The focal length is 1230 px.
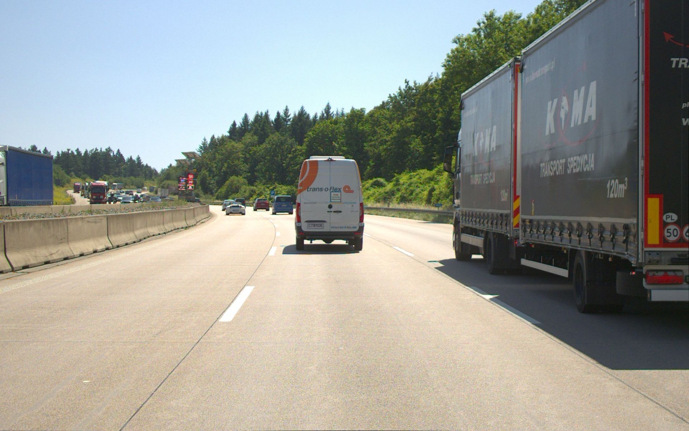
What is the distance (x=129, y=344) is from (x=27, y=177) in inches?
2047

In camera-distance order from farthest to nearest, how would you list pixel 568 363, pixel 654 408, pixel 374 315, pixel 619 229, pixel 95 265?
1. pixel 95 265
2. pixel 374 315
3. pixel 619 229
4. pixel 568 363
5. pixel 654 408

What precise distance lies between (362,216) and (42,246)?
943 centimetres

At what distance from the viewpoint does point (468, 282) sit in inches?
912

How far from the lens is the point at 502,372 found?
438 inches

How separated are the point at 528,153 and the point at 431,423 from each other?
12461mm

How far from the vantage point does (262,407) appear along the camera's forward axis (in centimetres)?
906

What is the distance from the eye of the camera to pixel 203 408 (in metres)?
9.08

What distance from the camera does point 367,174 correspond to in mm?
33351

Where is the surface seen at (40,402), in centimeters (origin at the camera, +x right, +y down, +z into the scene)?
(-227, 143, 922)

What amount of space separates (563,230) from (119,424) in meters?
10.8

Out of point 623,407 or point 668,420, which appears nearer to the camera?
point 668,420

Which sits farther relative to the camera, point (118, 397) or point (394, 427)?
point (118, 397)

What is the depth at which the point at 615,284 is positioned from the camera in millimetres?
14779

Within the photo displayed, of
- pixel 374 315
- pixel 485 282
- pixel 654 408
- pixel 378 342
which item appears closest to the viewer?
pixel 654 408

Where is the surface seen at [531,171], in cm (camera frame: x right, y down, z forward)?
(314, -66, 2039)

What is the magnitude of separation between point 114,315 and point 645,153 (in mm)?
7504

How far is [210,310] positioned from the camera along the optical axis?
1712 centimetres

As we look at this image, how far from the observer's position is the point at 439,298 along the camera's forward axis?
64.0 feet

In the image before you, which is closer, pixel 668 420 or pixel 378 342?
pixel 668 420

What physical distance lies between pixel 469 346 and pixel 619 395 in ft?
10.9

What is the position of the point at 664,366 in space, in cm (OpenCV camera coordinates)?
(304, 146, 1161)

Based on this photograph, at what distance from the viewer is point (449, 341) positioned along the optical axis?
1357cm
